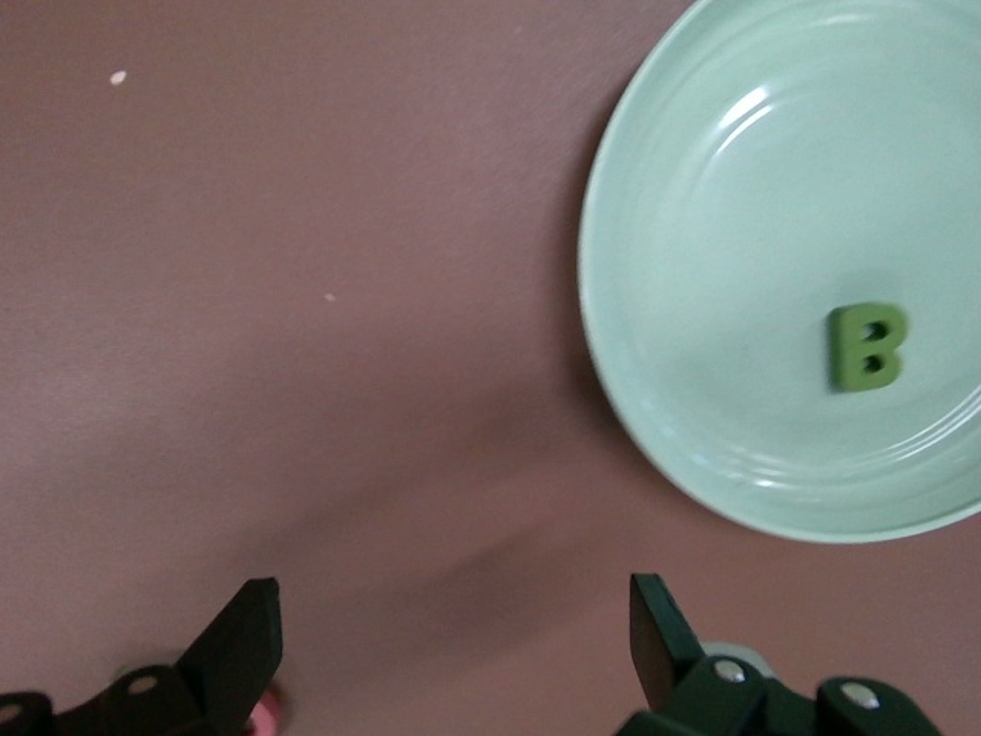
offset from gripper axis to the mint green plate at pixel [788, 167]: right by 11.4 centimetres, then up by 12.5 centimetres
end effector to the mint green plate axial: 5.5 centimetres
